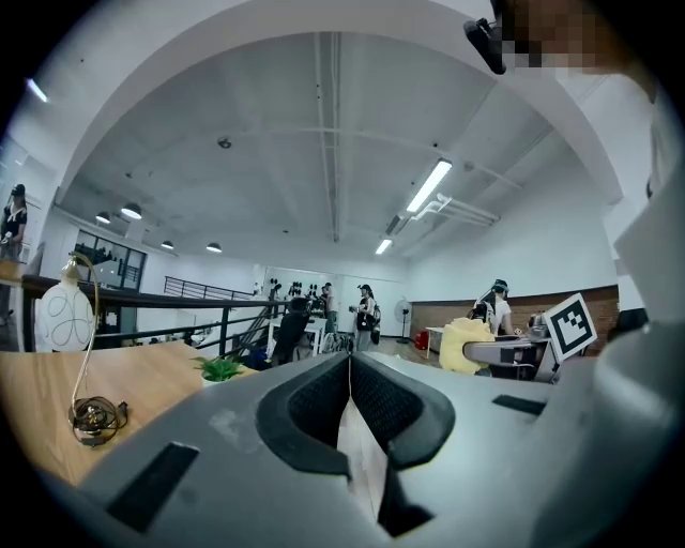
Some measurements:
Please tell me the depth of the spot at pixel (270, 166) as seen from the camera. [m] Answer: Maybe 2.56 m.
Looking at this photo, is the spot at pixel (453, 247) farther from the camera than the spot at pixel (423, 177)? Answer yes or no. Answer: Yes
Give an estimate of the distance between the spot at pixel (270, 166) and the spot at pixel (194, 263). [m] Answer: I get 5.41 m.
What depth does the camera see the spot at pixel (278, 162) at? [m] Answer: 2.50 m or so.
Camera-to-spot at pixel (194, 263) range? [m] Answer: Around 5.02 m.
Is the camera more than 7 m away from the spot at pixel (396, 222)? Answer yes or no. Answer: No
